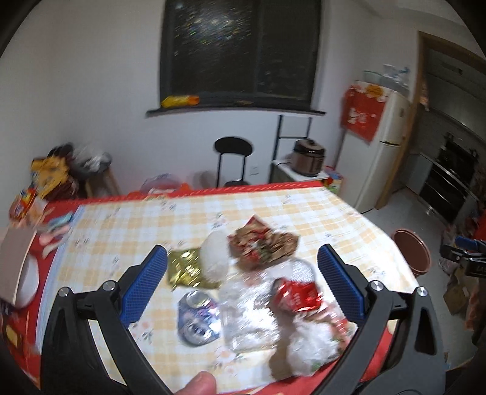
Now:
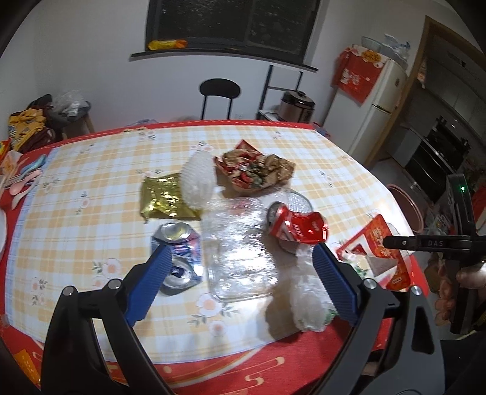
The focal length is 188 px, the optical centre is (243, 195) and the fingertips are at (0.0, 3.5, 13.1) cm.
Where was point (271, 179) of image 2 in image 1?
[277, 254]
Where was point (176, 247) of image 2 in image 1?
[198, 311]
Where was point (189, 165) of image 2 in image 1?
[207, 245]
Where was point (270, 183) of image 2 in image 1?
[277, 257]
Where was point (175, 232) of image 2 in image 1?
[198, 300]
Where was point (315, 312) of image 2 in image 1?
[303, 365]
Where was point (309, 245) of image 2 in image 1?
[305, 312]
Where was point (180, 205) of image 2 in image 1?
[201, 277]
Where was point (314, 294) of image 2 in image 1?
[302, 352]
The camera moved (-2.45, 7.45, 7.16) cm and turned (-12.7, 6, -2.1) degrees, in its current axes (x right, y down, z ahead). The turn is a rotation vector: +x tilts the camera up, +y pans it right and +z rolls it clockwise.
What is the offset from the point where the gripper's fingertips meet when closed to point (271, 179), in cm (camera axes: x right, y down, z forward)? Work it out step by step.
Same point in image 1: (277, 254)
Lens distortion: too large to triangulate
Depth by eye ≈ 35.9 cm
Right of the camera ≈ 5.5 cm
Down from the camera ≈ -3.1 cm
From the fingertips = (right, down, depth) − fingertips = (5.5, -3.1, 35.9) − (0.0, 3.5, 13.1) = (5.5, -6.6, 22.8) cm
Is that point where the fingertips would close? no
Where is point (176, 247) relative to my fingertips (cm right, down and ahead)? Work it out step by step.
Same point in image 1: (198, 311)
Lens distortion: too large to triangulate
Depth by eye ≈ 28.6 cm
Right of the camera ≈ -11.0 cm
Down from the camera ≈ 8.6 cm
From the fingertips = (right, down, depth) − fingertips = (-11.0, 8.6, 28.6) − (0.0, 3.5, 13.1) = (-11.0, 5.1, 15.5) cm
Is that point where the fingertips would close? no
